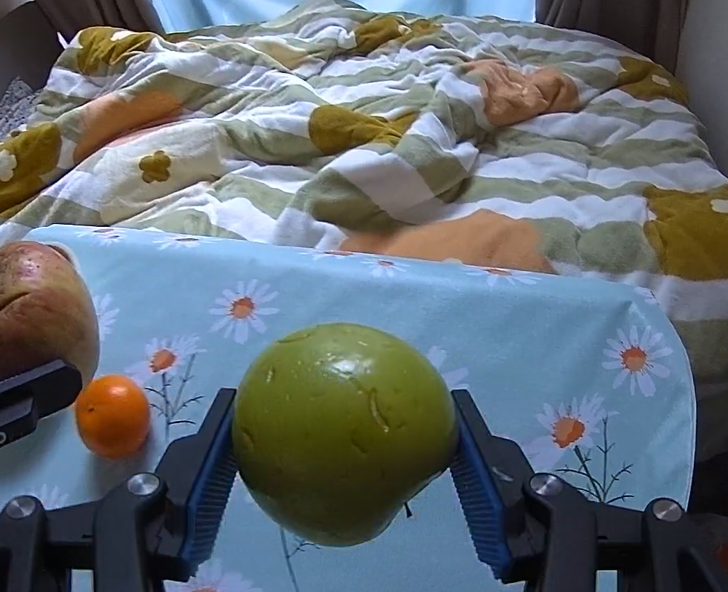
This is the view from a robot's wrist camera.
1. If you stretched a string from pixel (x=51, y=489) straight to pixel (x=114, y=396), how long would it be in m? Digits only.
0.117
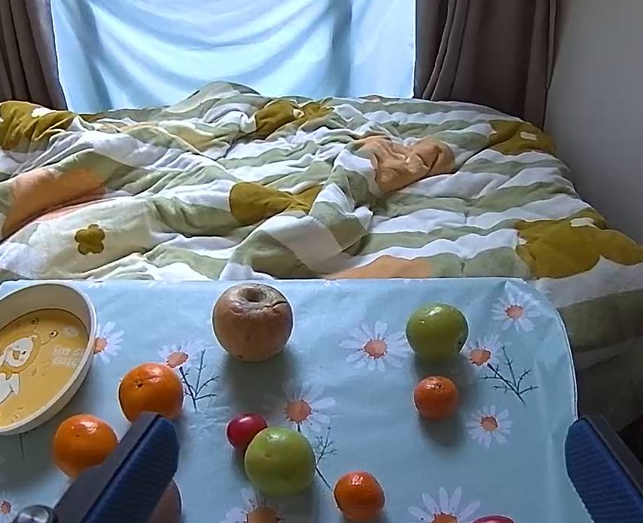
2. If you stretched a string from pixel (x=204, y=154) straight to pixel (x=546, y=451), how long would it be in m? Digits only.
1.046
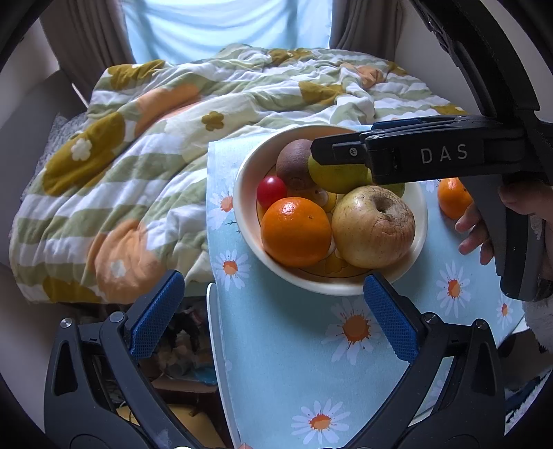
3. If you stretched a string from pixel (x=198, y=335) straight to pixel (x=434, y=111), how long would it be in m? Digits only.
1.190
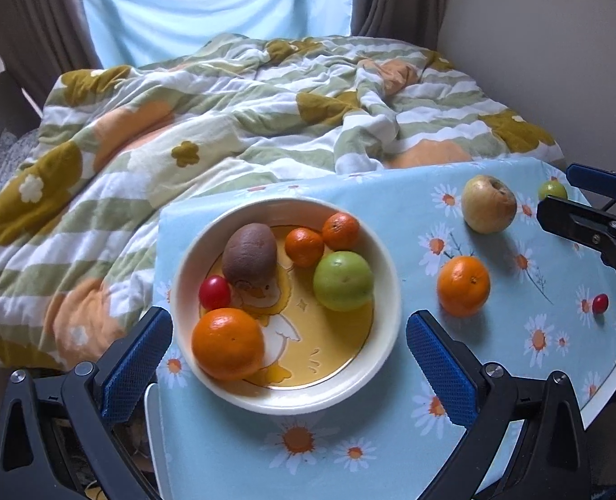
4. If you stretched a string from pixel (x=386, y=29) straight to pixel (x=428, y=127), how long would it be in m? Digits only.
0.858
